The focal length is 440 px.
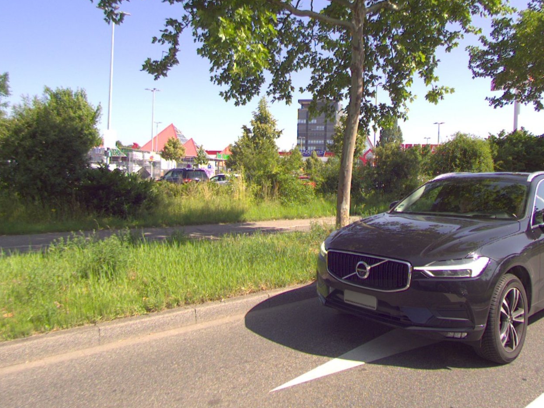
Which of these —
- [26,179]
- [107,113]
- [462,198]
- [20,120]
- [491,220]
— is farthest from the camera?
[107,113]

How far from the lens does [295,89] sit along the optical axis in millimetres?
10853

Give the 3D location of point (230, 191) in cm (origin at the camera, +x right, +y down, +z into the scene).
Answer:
(-163, -47, 1707)

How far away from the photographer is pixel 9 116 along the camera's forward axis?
12807mm

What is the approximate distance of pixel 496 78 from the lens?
18089mm

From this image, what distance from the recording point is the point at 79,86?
104ft

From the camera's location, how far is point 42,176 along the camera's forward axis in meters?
12.4

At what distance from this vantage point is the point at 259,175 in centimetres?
1722

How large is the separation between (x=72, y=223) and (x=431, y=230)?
33.8ft

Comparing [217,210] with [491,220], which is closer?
[491,220]

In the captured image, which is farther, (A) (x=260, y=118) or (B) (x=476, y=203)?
(A) (x=260, y=118)

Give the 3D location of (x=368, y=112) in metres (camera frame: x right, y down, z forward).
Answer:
(2.55, -2.30, 11.37)

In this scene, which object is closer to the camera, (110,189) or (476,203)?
(476,203)

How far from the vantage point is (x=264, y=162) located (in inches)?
688

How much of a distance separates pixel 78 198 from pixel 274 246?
806cm

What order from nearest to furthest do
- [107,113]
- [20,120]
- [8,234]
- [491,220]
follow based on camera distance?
[491,220] < [8,234] < [20,120] < [107,113]

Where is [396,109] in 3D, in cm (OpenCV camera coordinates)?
(310, -226, 1075)

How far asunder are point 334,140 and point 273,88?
69.6 feet

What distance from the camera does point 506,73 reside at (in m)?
17.4

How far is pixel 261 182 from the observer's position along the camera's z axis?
57.7 ft

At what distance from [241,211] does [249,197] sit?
166cm

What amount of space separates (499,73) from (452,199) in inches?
578

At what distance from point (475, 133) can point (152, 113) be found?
148 ft
